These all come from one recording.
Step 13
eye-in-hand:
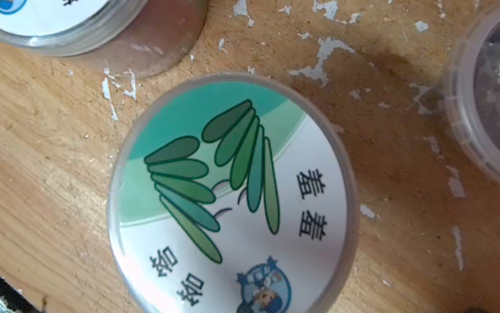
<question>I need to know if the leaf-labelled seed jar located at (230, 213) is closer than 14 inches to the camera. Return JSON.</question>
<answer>{"value": true}</answer>
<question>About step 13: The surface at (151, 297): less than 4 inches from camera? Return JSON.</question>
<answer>{"value": false}</answer>
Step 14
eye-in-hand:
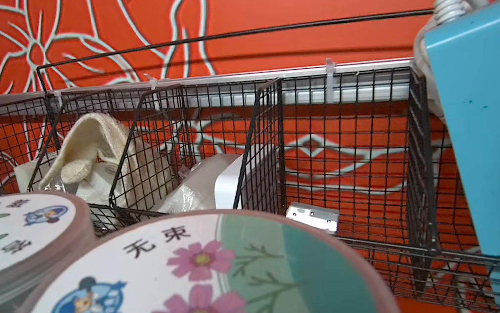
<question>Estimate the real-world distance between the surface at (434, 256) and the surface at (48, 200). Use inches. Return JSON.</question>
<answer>{"value_in": 7.6}</answer>
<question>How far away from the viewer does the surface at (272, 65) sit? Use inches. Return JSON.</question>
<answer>{"value_in": 14.7}</answer>
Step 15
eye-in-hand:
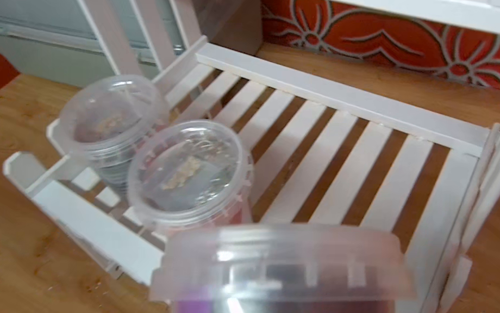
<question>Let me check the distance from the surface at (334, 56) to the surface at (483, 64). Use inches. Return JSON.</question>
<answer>{"value_in": 8.4}</answer>
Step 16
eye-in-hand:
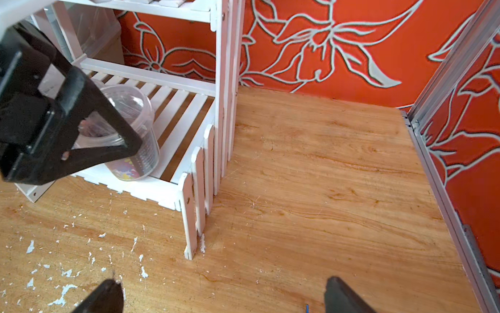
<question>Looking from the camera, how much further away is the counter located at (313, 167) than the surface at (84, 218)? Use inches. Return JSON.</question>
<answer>{"value_in": 5.0}</answer>
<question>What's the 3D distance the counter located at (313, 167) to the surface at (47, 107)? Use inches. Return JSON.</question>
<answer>{"value_in": 16.9}</answer>
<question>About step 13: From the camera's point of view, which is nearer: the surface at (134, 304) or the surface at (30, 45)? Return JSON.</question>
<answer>{"value": "surface at (30, 45)"}</answer>
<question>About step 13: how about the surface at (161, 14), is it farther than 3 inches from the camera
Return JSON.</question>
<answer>{"value": true}</answer>
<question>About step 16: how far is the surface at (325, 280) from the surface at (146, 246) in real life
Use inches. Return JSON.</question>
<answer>{"value_in": 10.1}</answer>
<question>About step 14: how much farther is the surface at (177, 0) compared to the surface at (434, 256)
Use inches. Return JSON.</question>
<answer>{"value_in": 7.8}</answer>
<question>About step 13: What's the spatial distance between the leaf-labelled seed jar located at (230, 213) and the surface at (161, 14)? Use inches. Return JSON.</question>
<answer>{"value_in": 3.5}</answer>
